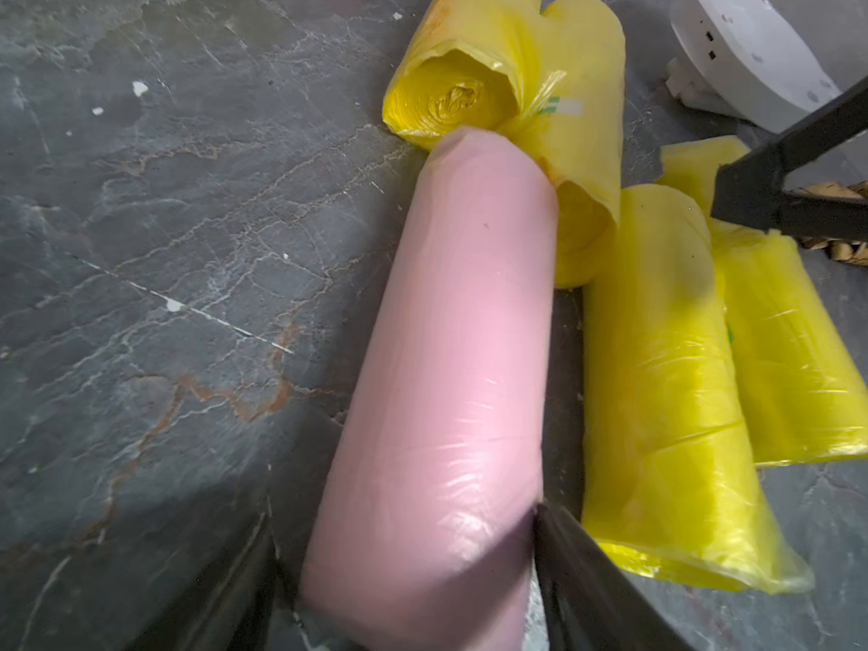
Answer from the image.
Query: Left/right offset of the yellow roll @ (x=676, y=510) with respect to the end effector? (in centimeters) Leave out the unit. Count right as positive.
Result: 7.1
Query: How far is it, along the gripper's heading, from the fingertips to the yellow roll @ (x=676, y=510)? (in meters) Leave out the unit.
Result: 0.010
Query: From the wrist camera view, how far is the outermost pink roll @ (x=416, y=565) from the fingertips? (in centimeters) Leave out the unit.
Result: 1.6
